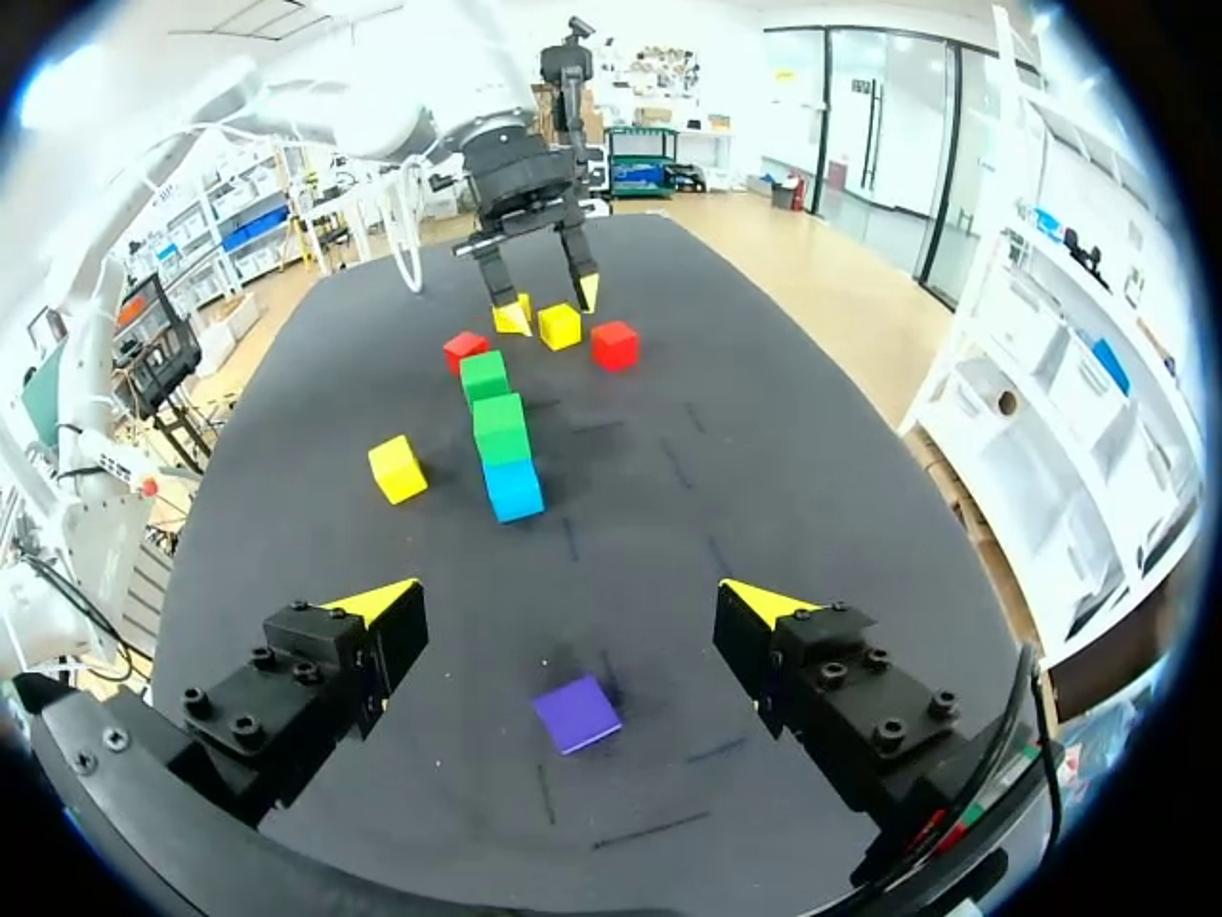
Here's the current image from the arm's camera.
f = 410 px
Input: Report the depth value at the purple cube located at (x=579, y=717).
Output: The z-distance from the camera to the purple cube located at (x=579, y=717) is 14.6 centimetres.
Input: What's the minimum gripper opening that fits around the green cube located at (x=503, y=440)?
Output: The span of the green cube located at (x=503, y=440) from edge to edge is 2.7 centimetres.
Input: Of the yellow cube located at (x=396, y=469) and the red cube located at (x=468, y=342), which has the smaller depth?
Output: Of the yellow cube located at (x=396, y=469) and the red cube located at (x=468, y=342), nearest the camera position is the yellow cube.
